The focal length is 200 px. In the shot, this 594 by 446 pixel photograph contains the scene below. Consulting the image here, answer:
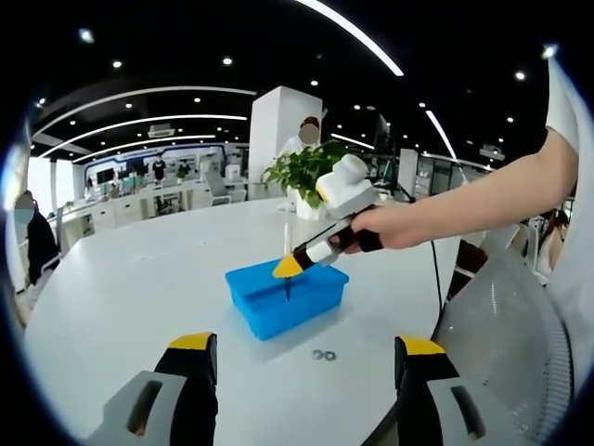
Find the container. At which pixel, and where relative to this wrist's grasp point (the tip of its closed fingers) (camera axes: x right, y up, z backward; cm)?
(253, 313), offset (-6.8, -2.7, -10.2)

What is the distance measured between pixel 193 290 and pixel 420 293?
45.9 centimetres

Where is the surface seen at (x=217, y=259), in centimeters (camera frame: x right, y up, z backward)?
(-22.6, -4.4, -45.3)

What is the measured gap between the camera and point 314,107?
9.603 ft

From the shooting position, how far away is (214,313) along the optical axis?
0.907 ft

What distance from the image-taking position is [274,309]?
226 mm

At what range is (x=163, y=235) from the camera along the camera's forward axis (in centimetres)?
58.1

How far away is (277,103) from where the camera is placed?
8.497 feet

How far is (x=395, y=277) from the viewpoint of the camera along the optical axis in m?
0.42

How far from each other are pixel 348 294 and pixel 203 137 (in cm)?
579.0

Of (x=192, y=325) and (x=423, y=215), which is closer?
(x=423, y=215)

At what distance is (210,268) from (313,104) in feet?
11.69

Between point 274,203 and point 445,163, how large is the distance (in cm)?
541.5

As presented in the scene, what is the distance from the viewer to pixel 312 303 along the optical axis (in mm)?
271

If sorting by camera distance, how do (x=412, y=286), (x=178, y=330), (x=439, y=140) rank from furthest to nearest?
(x=439, y=140)
(x=412, y=286)
(x=178, y=330)

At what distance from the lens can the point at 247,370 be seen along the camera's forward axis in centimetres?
19.0

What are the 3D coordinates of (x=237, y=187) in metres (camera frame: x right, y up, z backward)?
(-1.236, 0.956, -3.163)

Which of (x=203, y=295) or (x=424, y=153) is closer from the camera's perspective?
(x=203, y=295)

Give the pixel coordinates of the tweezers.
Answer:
(287, 291)
